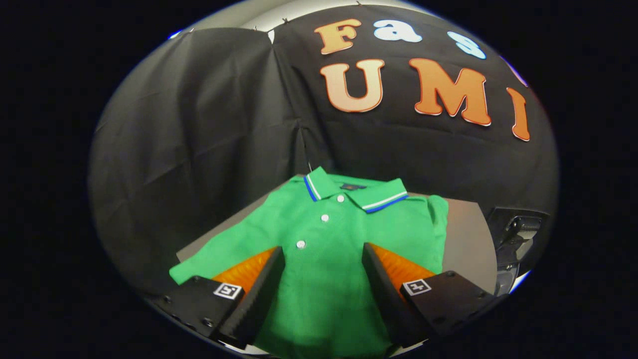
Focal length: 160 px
Q: How far back from the lens is the spot at x=335, y=83?
A: 155 cm
B: 71 cm
C: 33 cm
A: B
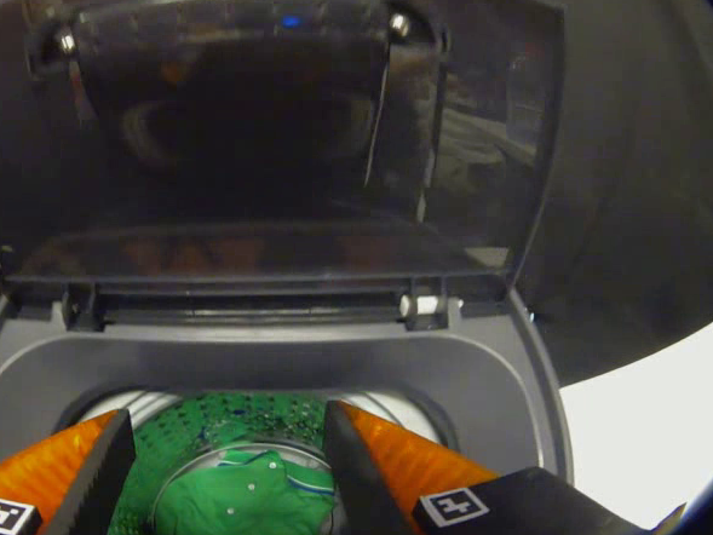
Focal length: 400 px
Q: How far back from the lens is the dark lid @ x=241, y=113?
A: 9 cm
B: 5 cm
C: 19 cm
A: C
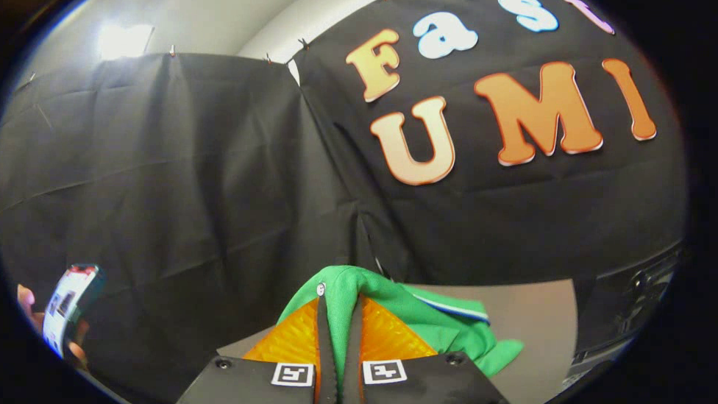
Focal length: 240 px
Q: How far back from the lens is the spot at x=522, y=135?
A: 62 cm
B: 42 cm
A: A
